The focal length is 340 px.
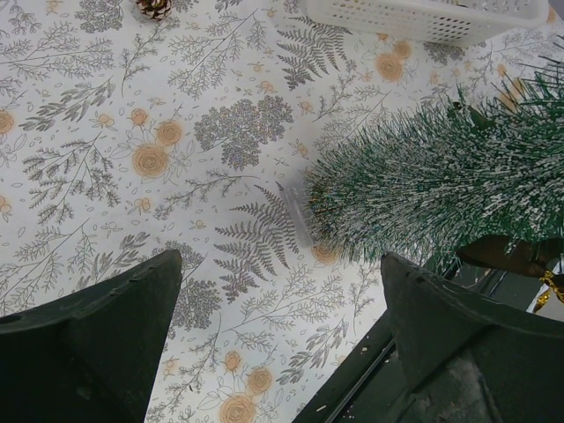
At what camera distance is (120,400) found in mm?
95

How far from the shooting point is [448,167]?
0.199 meters

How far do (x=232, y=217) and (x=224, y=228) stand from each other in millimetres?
17

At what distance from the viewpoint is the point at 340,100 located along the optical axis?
479 mm

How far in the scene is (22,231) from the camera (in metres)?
0.357

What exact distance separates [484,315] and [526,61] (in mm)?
689

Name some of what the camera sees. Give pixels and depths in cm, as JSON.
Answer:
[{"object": "cloth", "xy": [150, 79], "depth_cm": 41.7}, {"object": "tree", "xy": [423, 185], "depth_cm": 21.4}]

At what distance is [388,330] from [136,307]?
40.5 centimetres

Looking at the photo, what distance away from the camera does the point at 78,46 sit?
40.2 cm

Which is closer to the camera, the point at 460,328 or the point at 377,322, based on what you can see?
the point at 460,328

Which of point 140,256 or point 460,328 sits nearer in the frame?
point 460,328

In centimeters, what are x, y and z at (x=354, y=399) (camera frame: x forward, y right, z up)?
(41.6, 8.7, -22.6)

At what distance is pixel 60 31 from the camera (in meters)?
0.399

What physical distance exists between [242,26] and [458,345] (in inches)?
19.00

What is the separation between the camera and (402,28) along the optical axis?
491 mm

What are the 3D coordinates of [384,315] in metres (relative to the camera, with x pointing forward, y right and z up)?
(0.446, 0.132, -0.131)

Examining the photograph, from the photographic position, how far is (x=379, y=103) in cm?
49.4

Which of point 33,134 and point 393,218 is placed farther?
point 33,134
